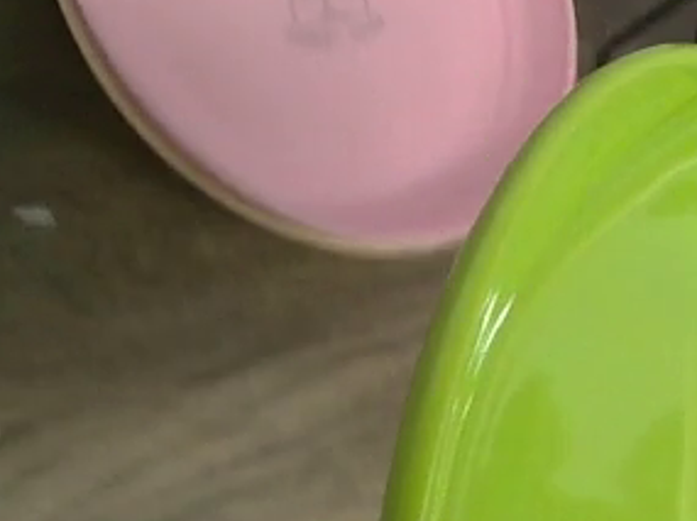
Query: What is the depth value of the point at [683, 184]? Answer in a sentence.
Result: In this image, the depth of the point at [683, 184] is roughly 15.0 centimeters.
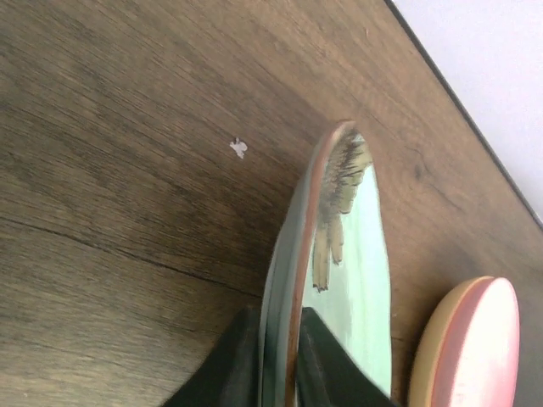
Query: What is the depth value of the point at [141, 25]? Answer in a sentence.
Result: In this image, the depth of the point at [141, 25] is roughly 13.8 centimeters.
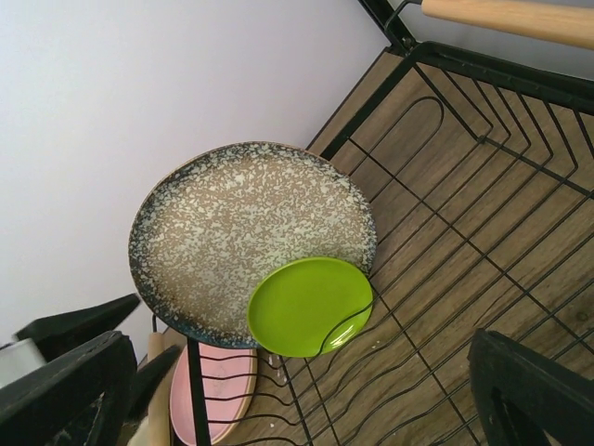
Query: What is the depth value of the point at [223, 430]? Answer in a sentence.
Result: In this image, the depth of the point at [223, 430] is roughly 51.4 centimeters.
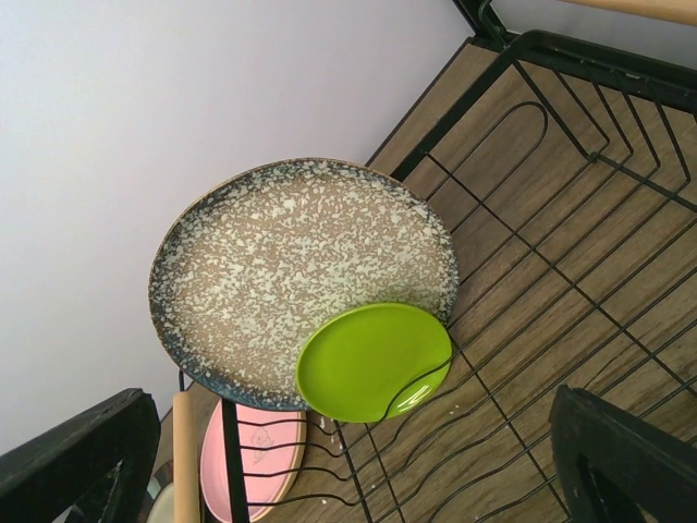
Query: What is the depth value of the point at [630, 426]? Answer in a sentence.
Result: In this image, the depth of the point at [630, 426] is roughly 7.1 centimeters.
